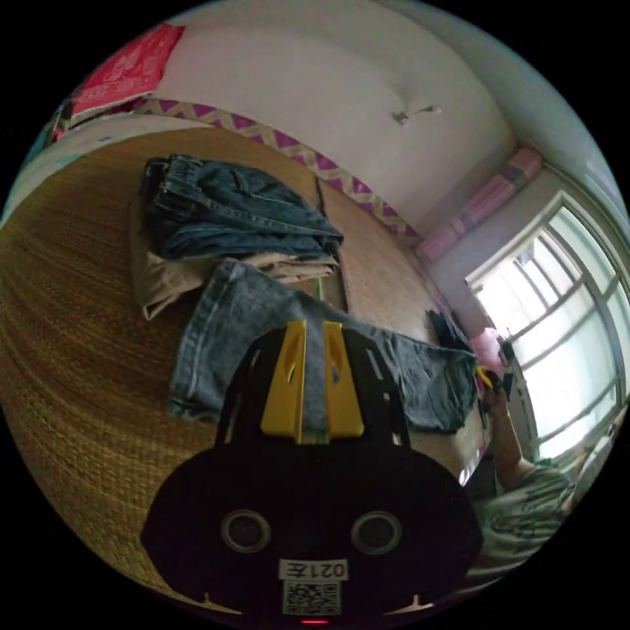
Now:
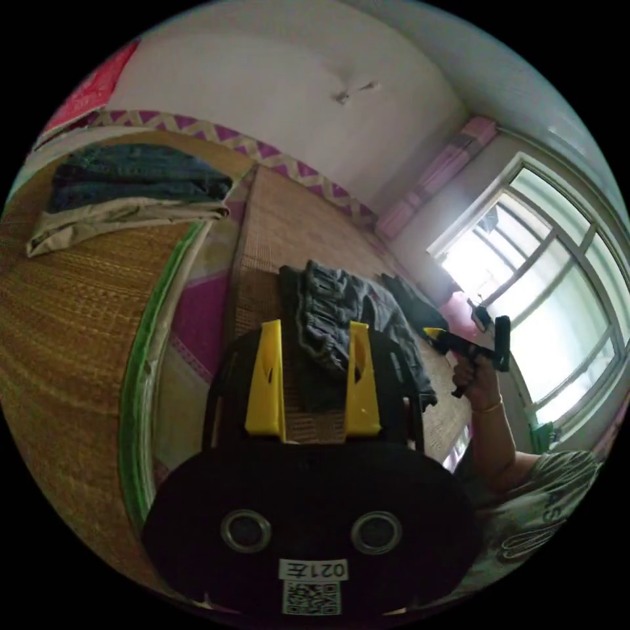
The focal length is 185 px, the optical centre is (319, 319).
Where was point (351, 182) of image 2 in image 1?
[401, 203]
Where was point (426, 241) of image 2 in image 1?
[466, 269]
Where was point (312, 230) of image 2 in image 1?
[381, 269]
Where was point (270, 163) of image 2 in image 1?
[326, 175]
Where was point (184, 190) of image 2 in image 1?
[307, 245]
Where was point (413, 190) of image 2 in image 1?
[459, 217]
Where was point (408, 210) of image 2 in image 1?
[452, 237]
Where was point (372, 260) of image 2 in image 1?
[422, 294]
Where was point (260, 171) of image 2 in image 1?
[322, 188]
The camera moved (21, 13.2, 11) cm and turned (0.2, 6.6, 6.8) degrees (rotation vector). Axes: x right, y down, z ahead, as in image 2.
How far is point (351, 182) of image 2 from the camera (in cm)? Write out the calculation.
Match in image 1: (401, 203)
Lens distortion: too large to triangulate
Estimated depth ~ 179.2 cm
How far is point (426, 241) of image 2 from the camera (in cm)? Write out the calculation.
Match in image 1: (466, 269)
Lens distortion: too large to triangulate
Estimated depth ~ 180.7 cm
